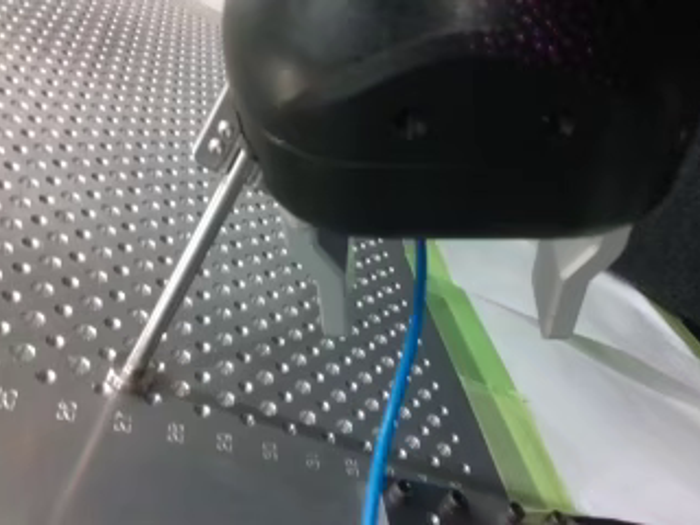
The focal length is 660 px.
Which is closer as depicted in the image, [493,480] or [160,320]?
[160,320]

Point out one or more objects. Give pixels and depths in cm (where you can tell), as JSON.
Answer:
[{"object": "thin upright post", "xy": [191, 263], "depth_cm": 24.8}, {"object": "cable", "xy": [399, 383]}]

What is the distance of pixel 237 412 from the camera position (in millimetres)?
289

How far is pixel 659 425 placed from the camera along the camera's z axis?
0.52 meters

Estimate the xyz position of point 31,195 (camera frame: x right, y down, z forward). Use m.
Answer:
(-0.155, -0.032, 0.341)

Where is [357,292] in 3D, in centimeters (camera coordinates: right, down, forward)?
(0.5, 1.9, 42.9)

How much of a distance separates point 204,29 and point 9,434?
586mm

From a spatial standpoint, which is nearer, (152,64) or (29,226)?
(29,226)

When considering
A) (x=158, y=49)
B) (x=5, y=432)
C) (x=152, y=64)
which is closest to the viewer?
(x=5, y=432)

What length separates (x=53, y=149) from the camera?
0.39m

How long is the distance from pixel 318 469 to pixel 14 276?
0.15 m

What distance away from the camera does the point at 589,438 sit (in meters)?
0.43

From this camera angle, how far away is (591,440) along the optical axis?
43.1 cm

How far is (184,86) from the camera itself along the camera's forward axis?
564 mm

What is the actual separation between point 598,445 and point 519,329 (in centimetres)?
11.5

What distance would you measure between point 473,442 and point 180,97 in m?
0.36

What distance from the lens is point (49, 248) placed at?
0.32 meters

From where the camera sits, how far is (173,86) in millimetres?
553
